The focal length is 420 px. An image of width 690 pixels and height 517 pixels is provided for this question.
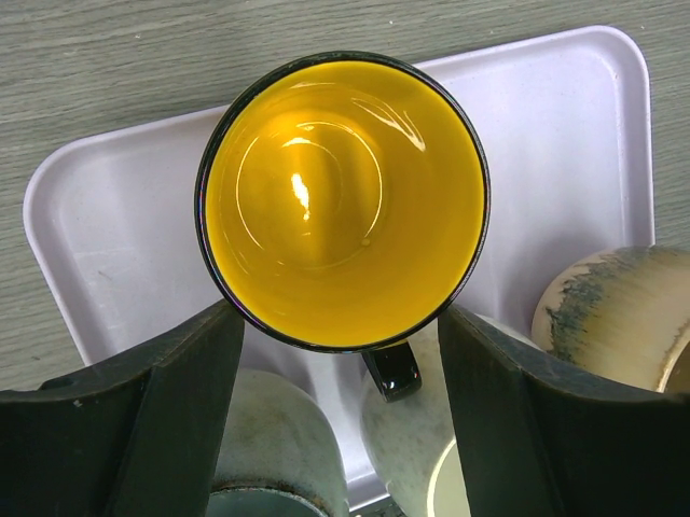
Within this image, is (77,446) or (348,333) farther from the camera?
(348,333)

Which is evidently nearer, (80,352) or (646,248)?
(80,352)

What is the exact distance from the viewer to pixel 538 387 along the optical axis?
0.073 m

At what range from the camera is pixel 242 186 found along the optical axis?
0.572ft

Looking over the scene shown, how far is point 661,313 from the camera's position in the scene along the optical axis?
181 millimetres

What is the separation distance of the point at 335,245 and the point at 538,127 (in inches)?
5.15

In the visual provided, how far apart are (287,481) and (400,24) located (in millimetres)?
199

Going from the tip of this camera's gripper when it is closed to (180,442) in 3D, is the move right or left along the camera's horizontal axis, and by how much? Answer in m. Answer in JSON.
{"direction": "left", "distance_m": 0.034}

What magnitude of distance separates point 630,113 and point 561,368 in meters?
0.212

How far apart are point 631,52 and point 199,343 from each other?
0.254m

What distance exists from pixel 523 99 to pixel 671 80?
99mm

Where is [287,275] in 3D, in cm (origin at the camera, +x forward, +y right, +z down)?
(18.0, -2.5, 0.6)

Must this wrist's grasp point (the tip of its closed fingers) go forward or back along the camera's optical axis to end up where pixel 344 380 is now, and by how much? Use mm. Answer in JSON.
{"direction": "forward", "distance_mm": 79}

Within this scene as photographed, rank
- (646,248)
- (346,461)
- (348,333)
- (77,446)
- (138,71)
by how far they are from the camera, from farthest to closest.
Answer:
(346,461) → (646,248) → (138,71) → (348,333) → (77,446)

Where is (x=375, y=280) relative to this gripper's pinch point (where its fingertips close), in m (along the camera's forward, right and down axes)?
(0.013, 0.014, -0.009)

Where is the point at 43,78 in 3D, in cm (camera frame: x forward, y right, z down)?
(16.9, -12.3, -7.4)

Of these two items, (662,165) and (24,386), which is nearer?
(24,386)

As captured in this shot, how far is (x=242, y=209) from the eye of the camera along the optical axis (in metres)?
0.176

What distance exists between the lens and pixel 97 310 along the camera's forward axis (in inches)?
7.49

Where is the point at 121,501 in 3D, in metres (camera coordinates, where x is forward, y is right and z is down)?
(0.073, -0.039, 0.042)

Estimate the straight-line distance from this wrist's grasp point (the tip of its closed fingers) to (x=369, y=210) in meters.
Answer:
0.052

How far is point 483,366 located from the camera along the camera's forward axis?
0.099 metres

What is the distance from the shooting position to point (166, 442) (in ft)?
0.280

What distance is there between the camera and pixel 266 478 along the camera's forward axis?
135 millimetres

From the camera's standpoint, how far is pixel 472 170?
5.04 inches

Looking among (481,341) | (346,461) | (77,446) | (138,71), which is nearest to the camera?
(77,446)

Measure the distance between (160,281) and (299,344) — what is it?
10.7 cm
